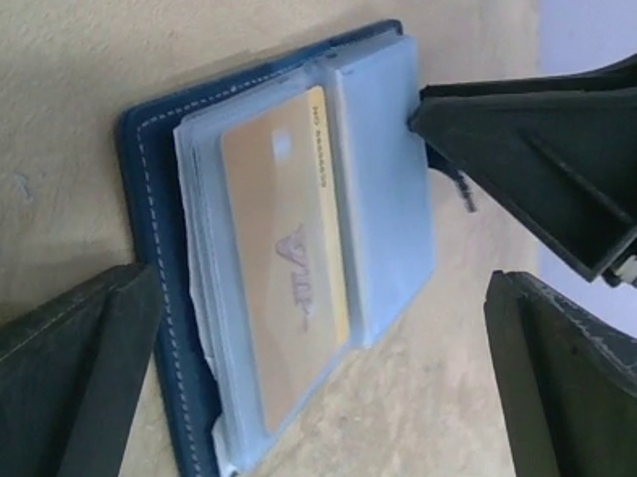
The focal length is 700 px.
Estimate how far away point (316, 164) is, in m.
0.208
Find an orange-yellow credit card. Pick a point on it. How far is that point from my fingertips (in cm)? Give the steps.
Where the fingertips would meet: at (318, 281), depth ≈ 14.8 cm
Orange-yellow credit card: at (275, 147), depth ≈ 18.6 cm
Ahead = object depth − fingertip depth = 18.6 − 14.8 = 3.8 cm
Right of the fingertips ≈ -1.3 cm
Down from the fingertips ≈ -2.9 cm
Distance = √(ahead² + right² + down²) = √(3.8² + (-1.3)² + (-2.9)²) = 5.0 cm
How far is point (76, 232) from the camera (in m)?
0.140
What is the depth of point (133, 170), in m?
0.150
